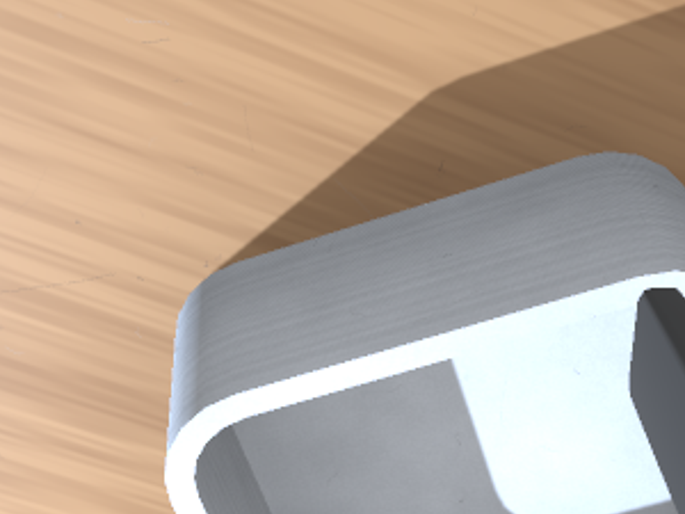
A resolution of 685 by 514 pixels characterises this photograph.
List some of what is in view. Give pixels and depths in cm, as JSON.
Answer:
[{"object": "bin", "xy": [462, 474], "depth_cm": 33.6}]

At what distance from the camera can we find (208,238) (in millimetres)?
301

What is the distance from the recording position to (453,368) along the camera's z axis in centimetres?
32.0

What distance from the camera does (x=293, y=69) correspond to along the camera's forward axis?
0.28m

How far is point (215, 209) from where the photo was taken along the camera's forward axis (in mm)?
298

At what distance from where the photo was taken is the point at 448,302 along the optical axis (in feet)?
0.87

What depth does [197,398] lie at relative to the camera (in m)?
0.27

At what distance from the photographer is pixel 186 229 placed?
30.0cm
